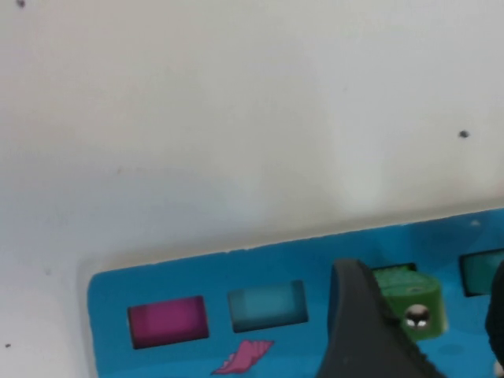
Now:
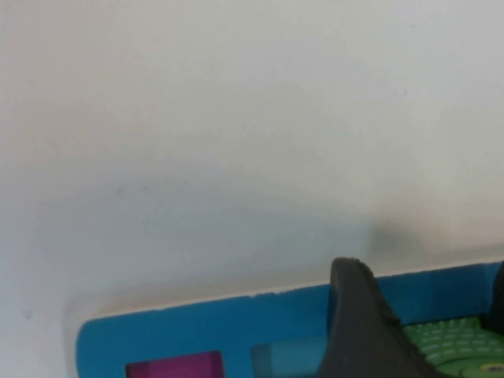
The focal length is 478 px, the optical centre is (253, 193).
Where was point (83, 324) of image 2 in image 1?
[93, 276]
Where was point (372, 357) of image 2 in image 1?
on the gripper
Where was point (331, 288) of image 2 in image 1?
on the gripper
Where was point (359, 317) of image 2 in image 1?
on the gripper
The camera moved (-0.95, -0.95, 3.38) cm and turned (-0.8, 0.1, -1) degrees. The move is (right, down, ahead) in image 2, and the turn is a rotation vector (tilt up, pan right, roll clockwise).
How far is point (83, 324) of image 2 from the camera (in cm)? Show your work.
Match in image 1: (93, 276)
Lens distortion: small
Without the rotation = (93, 276) rotated by (0.8, -0.1, 1) degrees = (91, 266)
Parallax in y = 266 - 324 = -58 px
Pixels from centre = 266 - 193 = 73 px
Depth = (focal length * move down - pixels from centre * move ahead) / parallax = (478 * (-0.95) - 73 * 3.38) / (-58) = (-454.1 - 246.74) / (-58) = -700.84 / (-58) = 12.1 cm
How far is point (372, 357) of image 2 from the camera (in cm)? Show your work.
Match in image 1: it moves with the camera, so can't triangulate
Estimated depth ~ 6.8 cm
